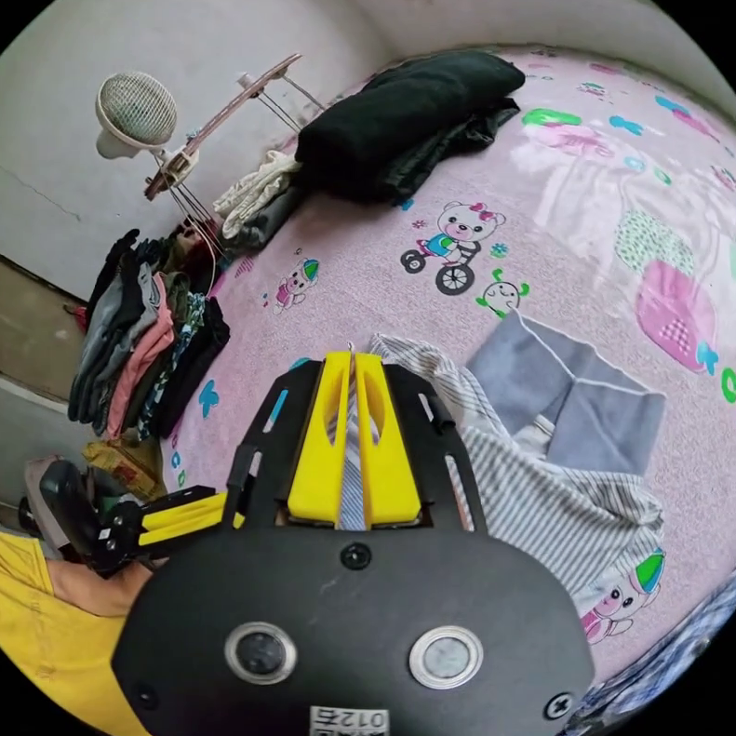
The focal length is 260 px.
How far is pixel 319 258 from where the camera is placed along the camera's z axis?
50.4 centimetres

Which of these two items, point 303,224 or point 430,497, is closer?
point 430,497

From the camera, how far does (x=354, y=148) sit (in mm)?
346

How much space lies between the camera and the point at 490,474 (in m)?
0.224

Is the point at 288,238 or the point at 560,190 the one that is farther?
the point at 288,238

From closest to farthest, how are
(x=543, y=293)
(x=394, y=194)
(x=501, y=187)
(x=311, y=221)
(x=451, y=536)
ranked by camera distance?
(x=451, y=536) → (x=543, y=293) → (x=501, y=187) → (x=394, y=194) → (x=311, y=221)

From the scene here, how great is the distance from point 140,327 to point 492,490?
0.655 meters

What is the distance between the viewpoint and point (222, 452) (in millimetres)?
461

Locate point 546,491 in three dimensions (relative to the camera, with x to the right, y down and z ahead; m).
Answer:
(0.166, 0.115, 0.196)

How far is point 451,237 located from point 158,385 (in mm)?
696

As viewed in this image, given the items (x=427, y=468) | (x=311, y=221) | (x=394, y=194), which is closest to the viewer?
(x=427, y=468)

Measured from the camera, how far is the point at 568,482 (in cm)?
19.1

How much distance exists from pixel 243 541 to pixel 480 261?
1.254 feet

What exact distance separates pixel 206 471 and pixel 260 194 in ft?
2.449

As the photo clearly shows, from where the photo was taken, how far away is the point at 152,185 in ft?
1.627

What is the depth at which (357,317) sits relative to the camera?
400 mm

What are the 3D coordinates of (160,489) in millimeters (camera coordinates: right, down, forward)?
(-1601, 990, 1526)

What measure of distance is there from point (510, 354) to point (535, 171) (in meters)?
0.348

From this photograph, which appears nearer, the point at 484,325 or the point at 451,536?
the point at 451,536

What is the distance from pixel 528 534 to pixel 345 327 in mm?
360

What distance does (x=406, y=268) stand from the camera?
0.385 m

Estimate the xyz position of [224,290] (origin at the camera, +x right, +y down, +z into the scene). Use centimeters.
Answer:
(-43.1, -23.0, 69.3)

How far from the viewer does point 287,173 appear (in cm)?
58.7
